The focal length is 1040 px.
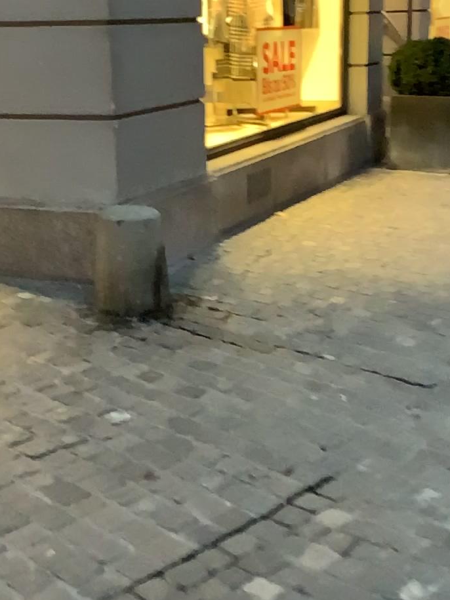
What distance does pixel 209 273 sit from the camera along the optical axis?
4.96 meters

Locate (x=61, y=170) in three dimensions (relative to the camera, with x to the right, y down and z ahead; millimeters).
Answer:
(-742, -593, 4728)

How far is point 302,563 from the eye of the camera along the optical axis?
252cm

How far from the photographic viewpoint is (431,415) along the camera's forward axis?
11.1 ft

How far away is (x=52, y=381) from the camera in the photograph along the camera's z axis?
3671mm

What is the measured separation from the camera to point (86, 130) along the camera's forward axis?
4.66 meters

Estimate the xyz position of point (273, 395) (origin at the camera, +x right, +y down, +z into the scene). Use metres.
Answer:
(0.17, 0.33, 3.58)

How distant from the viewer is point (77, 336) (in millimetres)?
4128

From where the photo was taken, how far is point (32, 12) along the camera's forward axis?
4544 mm

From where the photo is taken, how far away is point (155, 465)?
306 centimetres

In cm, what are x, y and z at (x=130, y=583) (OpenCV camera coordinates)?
(-22, 66, 245)

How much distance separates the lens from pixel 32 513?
9.05 feet
